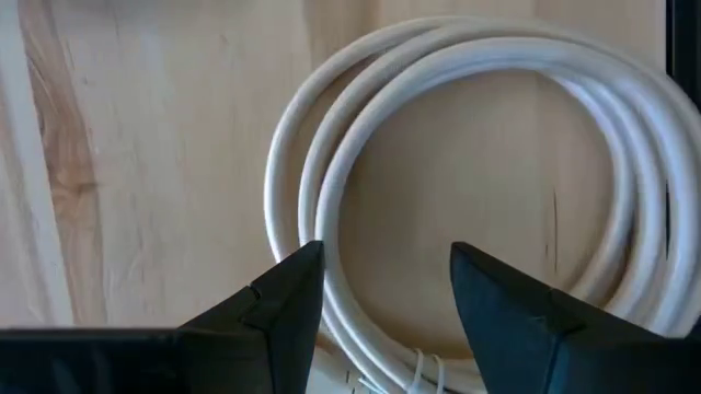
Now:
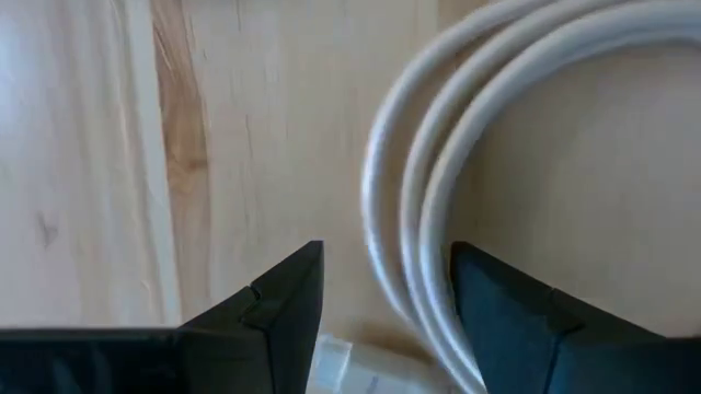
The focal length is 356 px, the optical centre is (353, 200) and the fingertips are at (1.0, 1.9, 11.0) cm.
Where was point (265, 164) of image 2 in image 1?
[156, 186]
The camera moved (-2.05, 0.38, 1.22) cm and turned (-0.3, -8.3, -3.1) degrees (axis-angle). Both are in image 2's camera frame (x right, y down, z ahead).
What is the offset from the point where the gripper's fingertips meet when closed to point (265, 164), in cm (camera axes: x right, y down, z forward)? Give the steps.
In image 1: (156, 186)
Lens distortion: small
With the camera's turn undone = (156, 186) rotated by (0.3, 8.3, 3.1) degrees = (220, 176)
Parallax in x = 220 - 265 = -45 px
Pixels from centre = 220 - 353 = -133 px
Depth = (focal length * move right - pixels from centre * move ahead) / parallax = (356 * (-2.05) - (-133) * 1.22) / (-45) = (-729.8 - (-162.26)) / (-45) = -567.54 / (-45) = 12.6 cm
Right of the camera = (x - centre x) * depth / focal length = (265 - 353) * 12.6 / 356 = -3.1 cm
Down from the camera = (y - centre y) * depth / focal length = (164 - 200) * 12.6 / 356 = -1.3 cm
From the fingertips = (right, down, depth) - fingertips = (-3.1, -1.3, 12.6) - (1.0, 1.9, 11.0) = (-4.1, -3.2, 1.6) cm
Between the fingers? no
